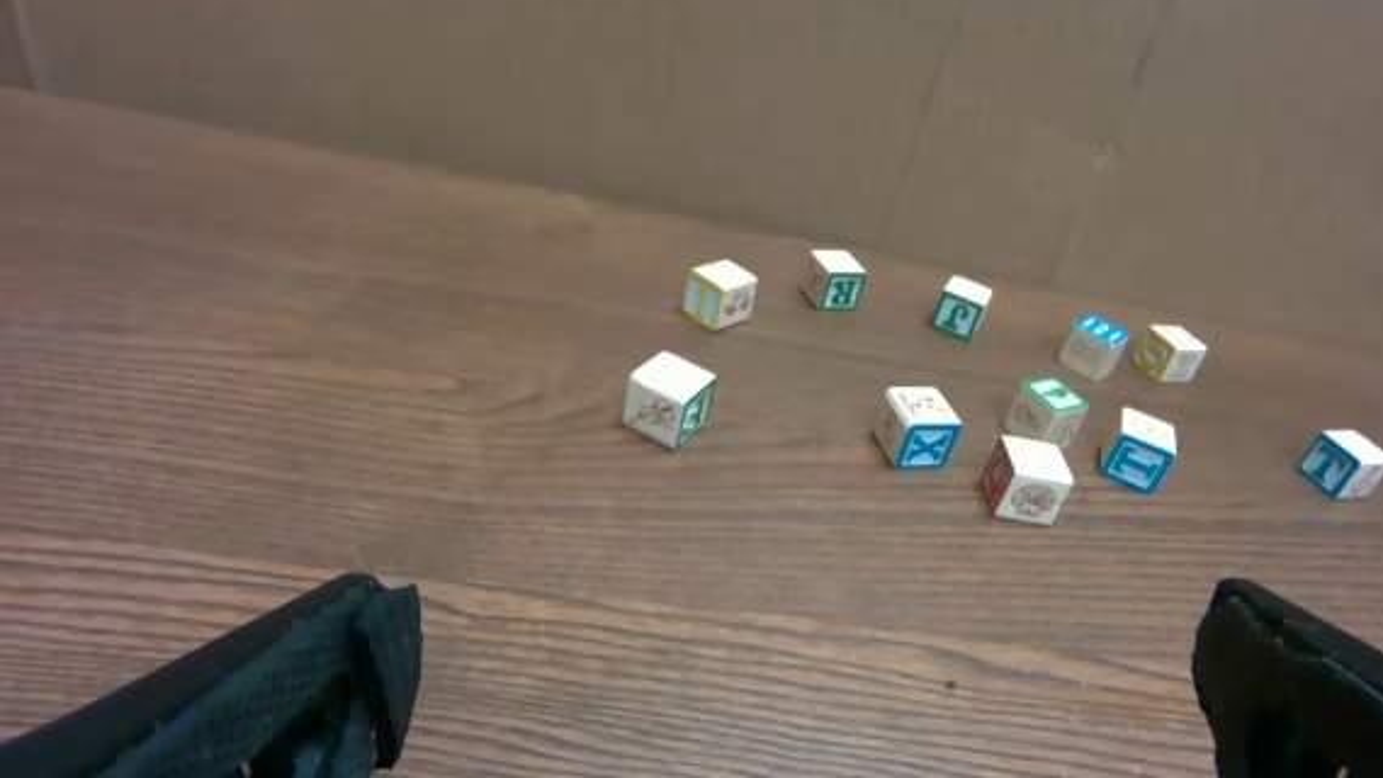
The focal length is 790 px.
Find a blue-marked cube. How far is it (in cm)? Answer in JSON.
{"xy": [1143, 453], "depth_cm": 42.3}
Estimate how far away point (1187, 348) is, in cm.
54.0
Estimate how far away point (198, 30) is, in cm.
55.8
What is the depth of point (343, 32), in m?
0.558
